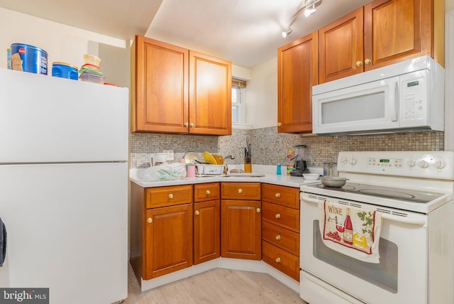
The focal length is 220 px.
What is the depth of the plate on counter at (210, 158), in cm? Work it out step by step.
Opposite edges: (204, 151), (213, 164)
Physical size ≈ 17.8 cm
Size in pixels = √((213 − 204)² + (164 − 151)²) = 16 px
Distance from the camera = focal length × physical size / size in pixels = 220 × 17.8 / 16 = 244.8 cm
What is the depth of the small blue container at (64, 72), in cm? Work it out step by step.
Opposite edges: (51, 68), (78, 72)
Physical size ≈ 18.0 cm
Size in pixels = √((78 − 51)² + (72 − 68)²) = 27 px
Distance from the camera = focal length × physical size / size in pixels = 220 × 18.0 / 27 = 146.7 cm
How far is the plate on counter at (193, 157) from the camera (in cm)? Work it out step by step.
Opposite edges: (183, 158), (202, 157)
Physical size ≈ 21.8 cm
Size in pixels = √((202 − 183)² + (158 − 157)²) = 19 px
Distance from the camera = focal length × physical size / size in pixels = 220 × 21.8 / 19 = 252.4 cm
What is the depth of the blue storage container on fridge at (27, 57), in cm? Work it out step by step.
Opposite edges: (10, 59), (47, 59)
Physical size ≈ 22.5 cm
Size in pixels = 47 − 10 = 37 px
Distance from the camera = focal length × physical size / size in pixels = 220 × 22.5 / 37 = 133.8 cm
